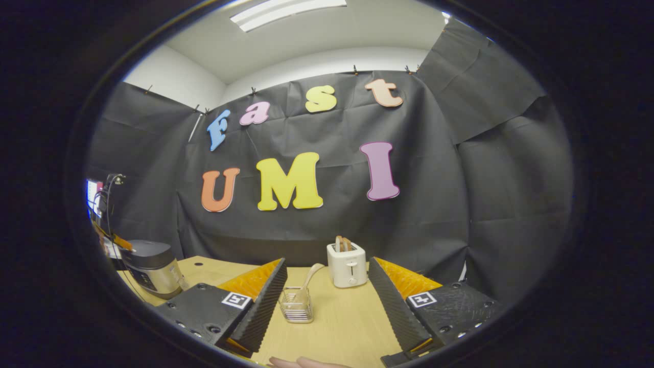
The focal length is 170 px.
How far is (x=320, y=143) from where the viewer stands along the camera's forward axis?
81.6 centimetres

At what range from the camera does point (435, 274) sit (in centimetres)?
61.3

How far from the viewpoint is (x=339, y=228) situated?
75.2cm

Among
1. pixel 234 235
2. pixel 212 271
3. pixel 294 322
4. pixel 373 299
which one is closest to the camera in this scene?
pixel 294 322

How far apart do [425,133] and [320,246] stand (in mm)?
823

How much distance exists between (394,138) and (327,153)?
34.0 cm

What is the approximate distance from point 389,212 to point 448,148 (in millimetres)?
496

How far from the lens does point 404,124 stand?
0.700 m

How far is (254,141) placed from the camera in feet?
2.939

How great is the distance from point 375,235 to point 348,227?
0.136 m

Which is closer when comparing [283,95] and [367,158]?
[367,158]

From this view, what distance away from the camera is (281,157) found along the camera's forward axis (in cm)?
84.5

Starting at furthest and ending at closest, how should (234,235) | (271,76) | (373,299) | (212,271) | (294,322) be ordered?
1. (271,76)
2. (234,235)
3. (212,271)
4. (373,299)
5. (294,322)

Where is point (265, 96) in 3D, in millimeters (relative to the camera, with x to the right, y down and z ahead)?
(-436, -865, 968)

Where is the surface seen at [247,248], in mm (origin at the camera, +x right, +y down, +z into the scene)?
(-410, 294, 795)

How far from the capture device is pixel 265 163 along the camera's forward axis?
0.854 m

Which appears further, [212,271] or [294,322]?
[212,271]

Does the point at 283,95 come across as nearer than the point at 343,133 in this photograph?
No

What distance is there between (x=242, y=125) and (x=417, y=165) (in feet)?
3.575

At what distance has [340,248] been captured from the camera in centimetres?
61.1

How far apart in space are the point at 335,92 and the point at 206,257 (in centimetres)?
146.3

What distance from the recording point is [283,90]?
3.056 feet

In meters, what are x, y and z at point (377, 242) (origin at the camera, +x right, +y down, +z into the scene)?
(0.249, 0.226, 0.741)
